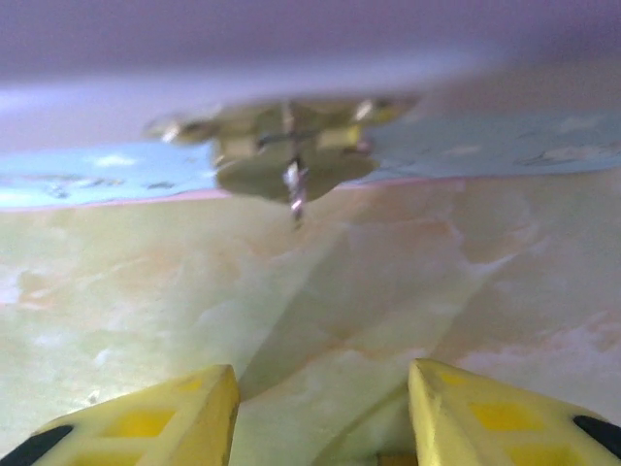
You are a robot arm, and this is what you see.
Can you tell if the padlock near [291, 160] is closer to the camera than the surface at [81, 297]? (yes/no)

yes

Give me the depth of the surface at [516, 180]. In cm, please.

~9.6 cm

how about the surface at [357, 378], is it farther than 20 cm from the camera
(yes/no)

no

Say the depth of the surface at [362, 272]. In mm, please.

~96 mm

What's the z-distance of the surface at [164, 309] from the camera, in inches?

~3.8 in

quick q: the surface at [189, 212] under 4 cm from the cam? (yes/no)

no

